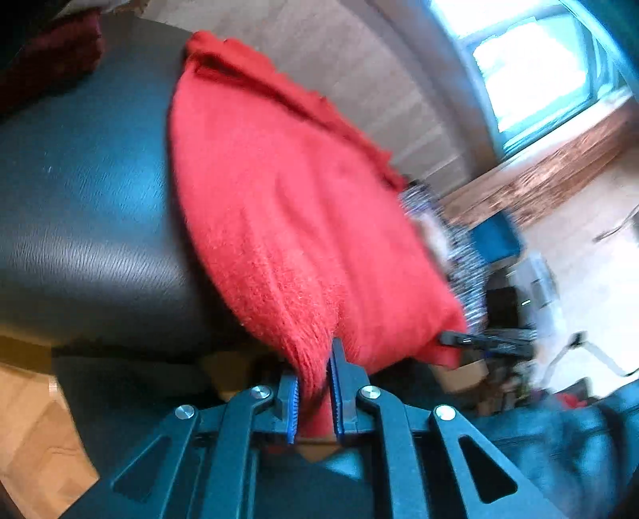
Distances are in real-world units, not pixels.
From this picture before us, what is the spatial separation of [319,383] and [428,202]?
63.1 cm

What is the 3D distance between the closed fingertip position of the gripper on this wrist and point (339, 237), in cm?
9.7

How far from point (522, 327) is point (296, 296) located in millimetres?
341

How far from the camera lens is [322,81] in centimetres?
49.2

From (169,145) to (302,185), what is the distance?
0.110 metres

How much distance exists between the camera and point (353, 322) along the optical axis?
0.157m

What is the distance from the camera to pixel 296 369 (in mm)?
92

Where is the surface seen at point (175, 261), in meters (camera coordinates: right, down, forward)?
(-0.068, -0.006, 0.106)

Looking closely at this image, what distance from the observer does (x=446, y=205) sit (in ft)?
2.925

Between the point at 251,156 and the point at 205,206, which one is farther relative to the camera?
the point at 251,156

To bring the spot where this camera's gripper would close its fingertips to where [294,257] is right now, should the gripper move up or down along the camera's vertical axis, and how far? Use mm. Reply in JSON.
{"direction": "up", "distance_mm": 44}

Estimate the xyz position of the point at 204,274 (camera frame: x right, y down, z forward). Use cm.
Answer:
(-5.5, 0.0, 11.4)

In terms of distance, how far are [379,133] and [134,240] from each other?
2.556 feet

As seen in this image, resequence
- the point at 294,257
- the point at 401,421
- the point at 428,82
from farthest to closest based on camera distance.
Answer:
1. the point at 428,82
2. the point at 294,257
3. the point at 401,421

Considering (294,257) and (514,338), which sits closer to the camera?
(294,257)

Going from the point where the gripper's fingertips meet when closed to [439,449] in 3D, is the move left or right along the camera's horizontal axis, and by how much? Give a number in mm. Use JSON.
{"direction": "right", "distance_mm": 36}

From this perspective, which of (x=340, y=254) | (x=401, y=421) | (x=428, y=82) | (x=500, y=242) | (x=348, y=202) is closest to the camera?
(x=401, y=421)

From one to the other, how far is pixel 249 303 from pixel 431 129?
855 mm

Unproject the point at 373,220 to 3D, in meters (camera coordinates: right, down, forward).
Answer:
(0.063, -0.058, 0.260)

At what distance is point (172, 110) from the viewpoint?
0.450ft

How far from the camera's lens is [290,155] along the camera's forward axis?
20.3 centimetres

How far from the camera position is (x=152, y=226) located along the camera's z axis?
0.333 ft

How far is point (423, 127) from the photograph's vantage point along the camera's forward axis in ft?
2.136

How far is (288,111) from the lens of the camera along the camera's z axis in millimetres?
260

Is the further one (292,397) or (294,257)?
(294,257)

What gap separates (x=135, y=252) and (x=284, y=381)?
3.46 inches

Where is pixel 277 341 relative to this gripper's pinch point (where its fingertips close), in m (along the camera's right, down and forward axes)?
(-0.015, -0.007, -0.031)
